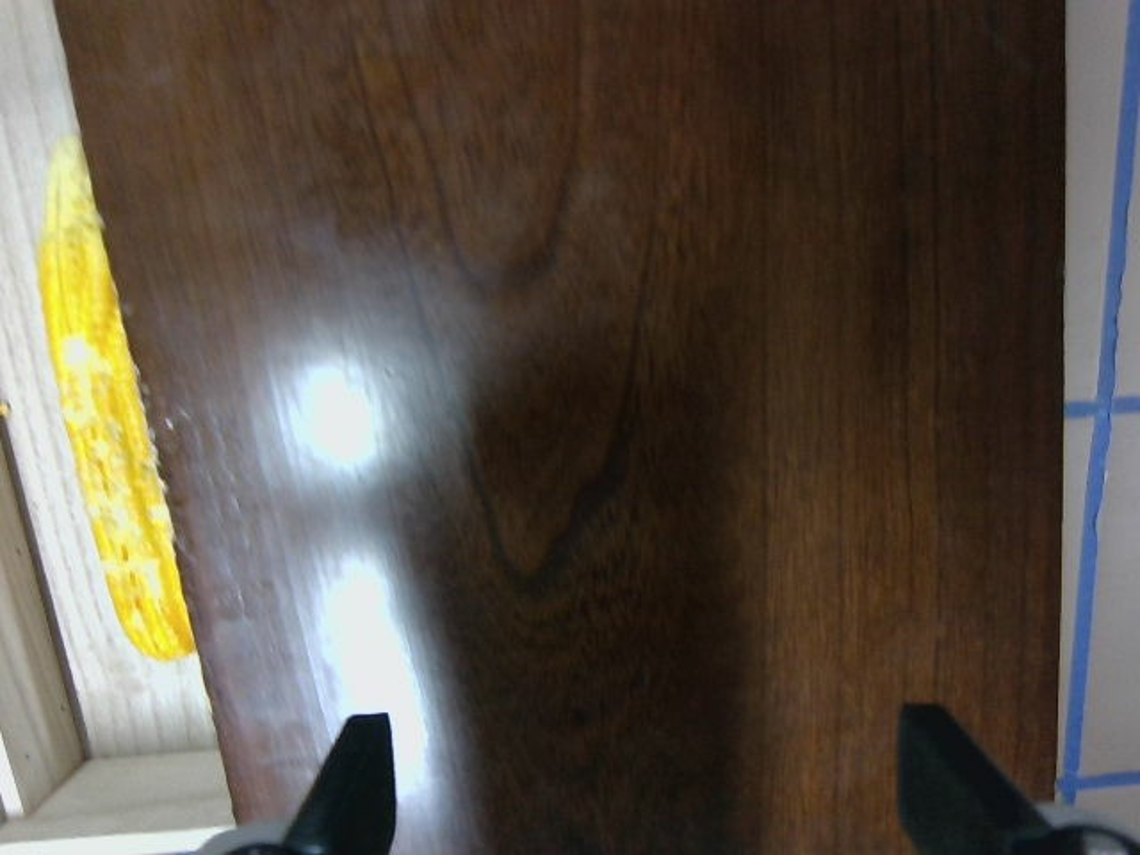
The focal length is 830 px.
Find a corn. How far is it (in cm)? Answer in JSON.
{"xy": [97, 374], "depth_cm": 25.9}
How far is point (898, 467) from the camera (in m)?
0.227
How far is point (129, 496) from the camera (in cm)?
26.7
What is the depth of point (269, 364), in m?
0.215
